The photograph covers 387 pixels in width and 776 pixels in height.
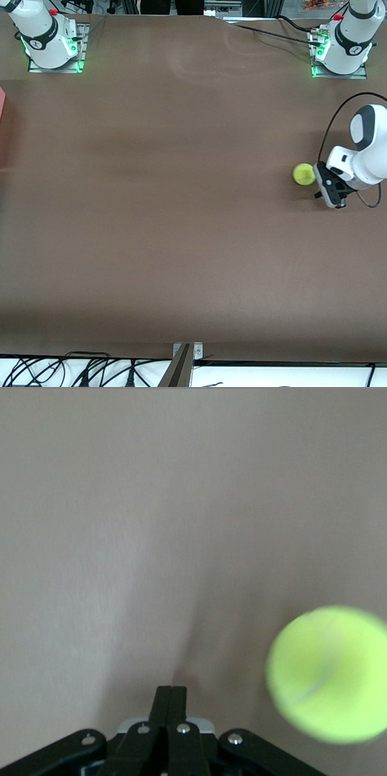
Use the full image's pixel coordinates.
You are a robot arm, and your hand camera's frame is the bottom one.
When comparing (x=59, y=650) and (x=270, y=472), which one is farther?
(x=270, y=472)

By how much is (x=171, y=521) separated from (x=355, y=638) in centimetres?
11.6

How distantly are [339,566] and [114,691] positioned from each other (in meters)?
0.15

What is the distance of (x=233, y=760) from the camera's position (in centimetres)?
10.2

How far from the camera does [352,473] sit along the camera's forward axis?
0.19 m

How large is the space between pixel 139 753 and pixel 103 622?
0.276 ft

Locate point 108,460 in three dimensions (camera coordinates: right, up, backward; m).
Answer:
(-0.049, 0.071, -0.181)

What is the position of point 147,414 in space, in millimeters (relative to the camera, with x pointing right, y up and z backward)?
(-28, 100, -186)

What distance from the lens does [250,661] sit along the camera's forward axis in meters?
0.17

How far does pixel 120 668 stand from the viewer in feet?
0.55

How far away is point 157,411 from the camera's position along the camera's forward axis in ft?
0.61

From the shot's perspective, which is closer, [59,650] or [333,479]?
[59,650]

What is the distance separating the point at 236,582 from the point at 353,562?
0.07 m

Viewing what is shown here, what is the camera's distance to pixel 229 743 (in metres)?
0.11

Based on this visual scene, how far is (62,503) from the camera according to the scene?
0.18 m

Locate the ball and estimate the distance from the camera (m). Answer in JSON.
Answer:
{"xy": [340, 673], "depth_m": 0.154}

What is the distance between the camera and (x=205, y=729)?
135 mm
